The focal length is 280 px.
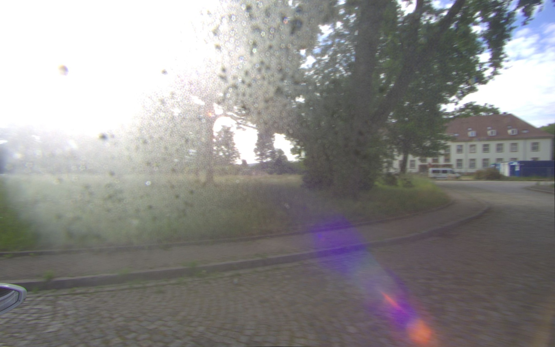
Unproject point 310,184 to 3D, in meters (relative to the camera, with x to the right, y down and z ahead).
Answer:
(2.22, 0.41, 19.51)

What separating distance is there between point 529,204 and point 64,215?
1824 centimetres

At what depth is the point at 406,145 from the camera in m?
33.7

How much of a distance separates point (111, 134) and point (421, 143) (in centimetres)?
3561

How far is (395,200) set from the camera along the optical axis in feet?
37.9

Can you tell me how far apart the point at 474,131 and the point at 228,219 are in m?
89.7

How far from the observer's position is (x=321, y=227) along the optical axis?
7.33m

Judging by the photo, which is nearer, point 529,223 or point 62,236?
point 62,236

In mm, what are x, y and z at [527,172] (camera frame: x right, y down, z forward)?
(41891, -1019, 47554)

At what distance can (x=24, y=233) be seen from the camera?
578 cm

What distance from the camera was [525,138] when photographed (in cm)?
7151

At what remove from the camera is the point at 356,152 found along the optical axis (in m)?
11.9

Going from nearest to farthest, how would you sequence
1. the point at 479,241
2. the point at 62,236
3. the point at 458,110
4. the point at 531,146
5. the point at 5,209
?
the point at 62,236 → the point at 479,241 → the point at 5,209 → the point at 458,110 → the point at 531,146

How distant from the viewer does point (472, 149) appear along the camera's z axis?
3018 inches

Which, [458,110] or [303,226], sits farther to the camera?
[458,110]

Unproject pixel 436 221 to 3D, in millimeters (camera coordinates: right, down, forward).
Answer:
(4785, 1240, 8540)

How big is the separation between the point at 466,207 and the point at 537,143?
271 feet

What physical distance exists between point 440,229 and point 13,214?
34.4 ft

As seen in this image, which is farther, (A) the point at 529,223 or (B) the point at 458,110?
(B) the point at 458,110

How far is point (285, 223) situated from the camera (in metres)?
7.40

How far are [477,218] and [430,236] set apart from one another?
12.3 ft

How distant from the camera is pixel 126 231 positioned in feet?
19.4

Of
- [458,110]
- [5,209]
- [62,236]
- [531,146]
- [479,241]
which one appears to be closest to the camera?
[62,236]
